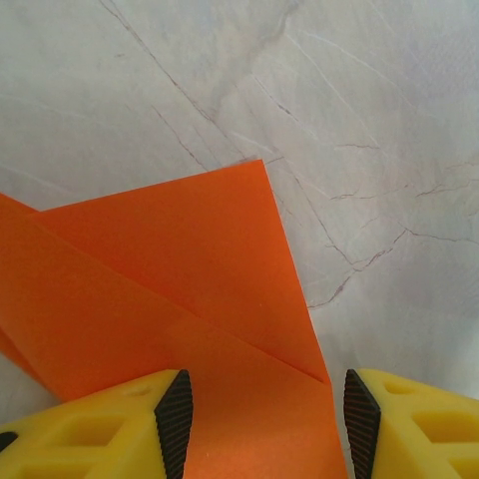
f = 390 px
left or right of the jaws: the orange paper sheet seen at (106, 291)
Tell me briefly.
Measured against the claw, the orange paper sheet seen at (106, 291) lies left.

